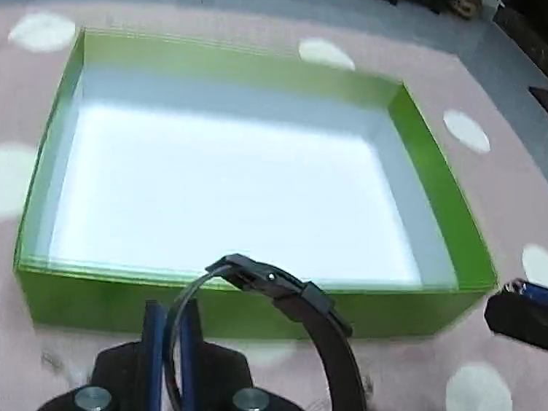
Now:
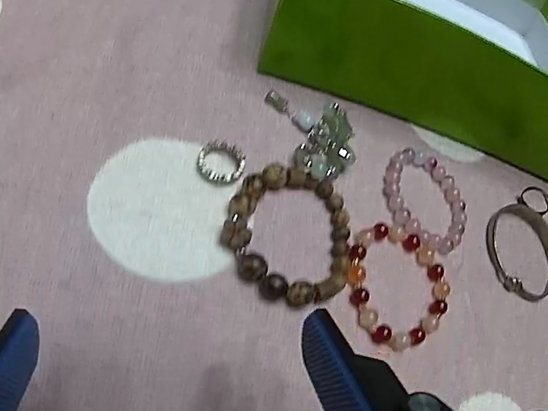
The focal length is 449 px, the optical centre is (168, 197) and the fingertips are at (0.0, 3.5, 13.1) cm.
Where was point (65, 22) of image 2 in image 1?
out of view
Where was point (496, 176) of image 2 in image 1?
[311, 364]
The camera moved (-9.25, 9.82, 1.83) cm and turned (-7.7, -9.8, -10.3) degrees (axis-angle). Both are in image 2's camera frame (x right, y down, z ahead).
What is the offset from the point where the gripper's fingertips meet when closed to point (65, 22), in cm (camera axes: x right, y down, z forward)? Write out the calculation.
In image 1: out of view, so can't triangulate
Depth ≈ 24.9 cm
Right of the camera ≈ -6.2 cm
Down from the camera ≈ -10.4 cm
Offset = (right, down, depth) - fingertips = (-6.2, -10.4, 24.9) - (0.0, 3.5, 13.1) = (-6.2, -13.9, 11.8) cm
Between the fingers? no
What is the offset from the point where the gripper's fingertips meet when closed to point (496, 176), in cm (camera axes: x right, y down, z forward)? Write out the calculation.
In image 1: (311, 364)
Lens distortion: too large to triangulate
Depth ≈ 22.6 cm
Right of the camera ≈ 20.6 cm
Down from the camera ≈ -1.3 cm
Offset = (right, down, depth) - fingertips = (20.6, -1.3, 22.6) - (0.0, 3.5, 13.1) = (20.6, -4.8, 9.5) cm
Between the fingers? no
